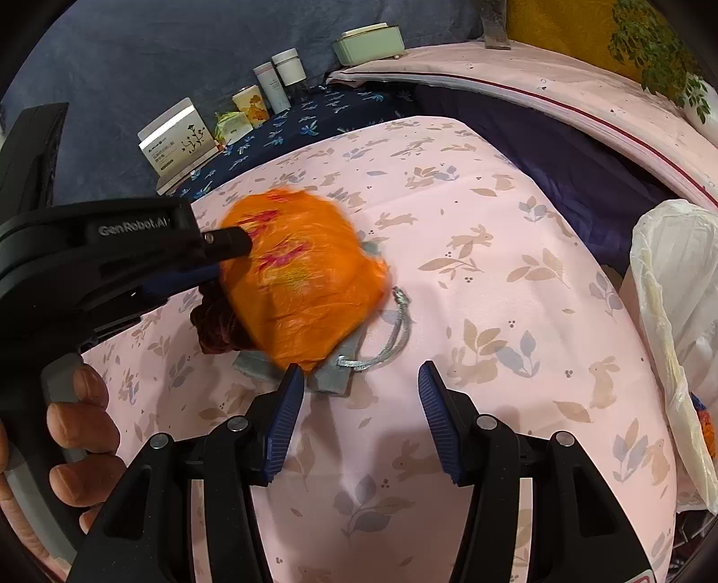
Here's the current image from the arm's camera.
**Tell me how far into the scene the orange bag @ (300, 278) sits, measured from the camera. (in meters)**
0.134

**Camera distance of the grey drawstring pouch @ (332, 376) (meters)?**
0.133

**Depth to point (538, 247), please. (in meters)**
0.140

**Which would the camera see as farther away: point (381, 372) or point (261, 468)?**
point (381, 372)

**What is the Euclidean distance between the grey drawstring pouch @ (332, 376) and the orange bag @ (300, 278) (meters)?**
0.051

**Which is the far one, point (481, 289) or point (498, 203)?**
point (498, 203)

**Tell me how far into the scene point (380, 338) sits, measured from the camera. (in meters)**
0.144

